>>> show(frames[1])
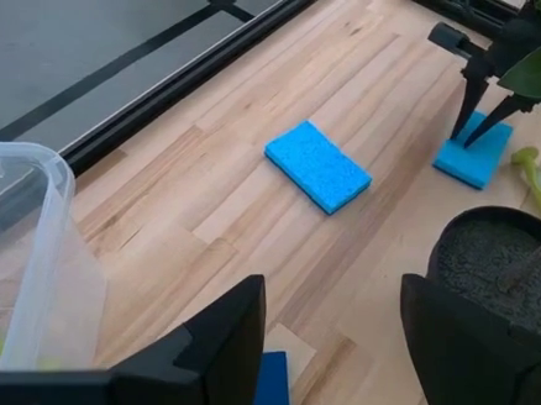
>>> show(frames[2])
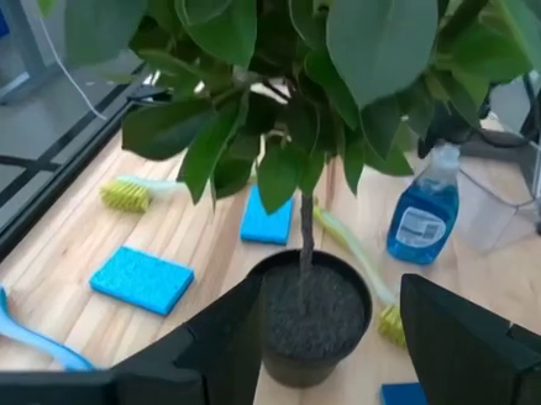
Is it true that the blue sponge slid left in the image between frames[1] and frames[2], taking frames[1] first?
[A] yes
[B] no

[A]

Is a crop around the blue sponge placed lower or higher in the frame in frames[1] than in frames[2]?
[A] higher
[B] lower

[A]

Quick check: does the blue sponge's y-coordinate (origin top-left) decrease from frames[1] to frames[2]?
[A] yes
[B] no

[B]

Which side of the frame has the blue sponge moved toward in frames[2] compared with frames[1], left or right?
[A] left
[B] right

[A]

